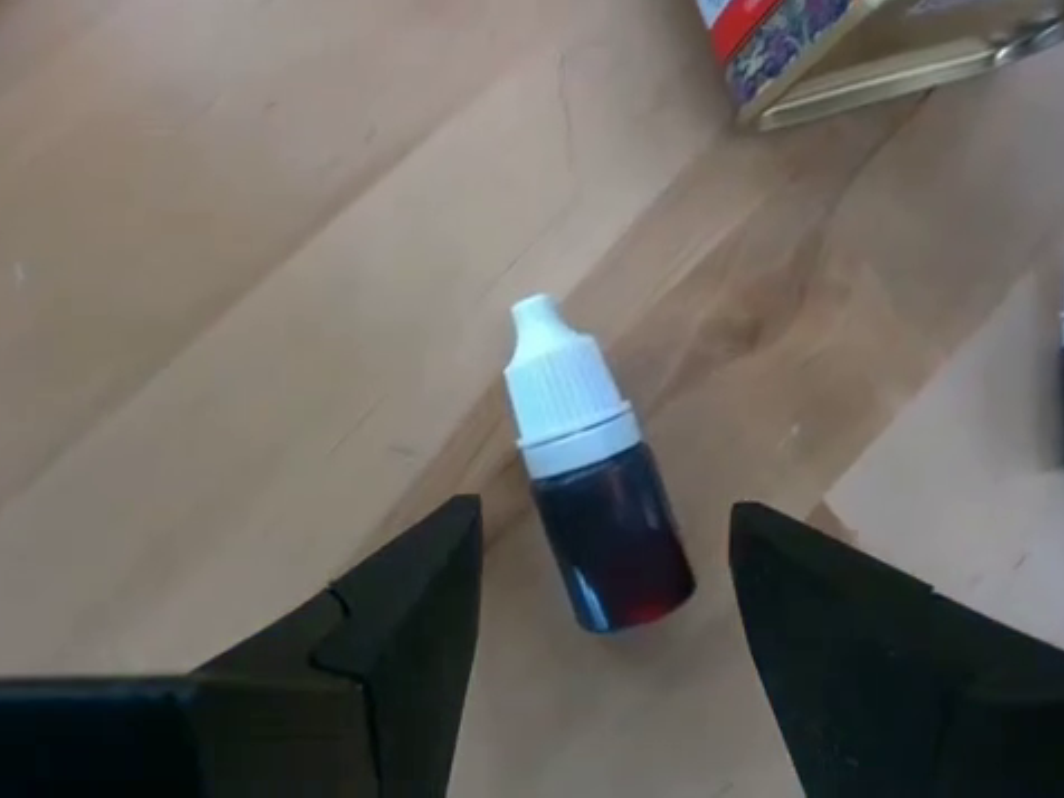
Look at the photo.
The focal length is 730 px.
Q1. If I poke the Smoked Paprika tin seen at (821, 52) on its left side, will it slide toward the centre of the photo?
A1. no

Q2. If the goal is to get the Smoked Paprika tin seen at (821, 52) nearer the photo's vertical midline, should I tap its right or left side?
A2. right

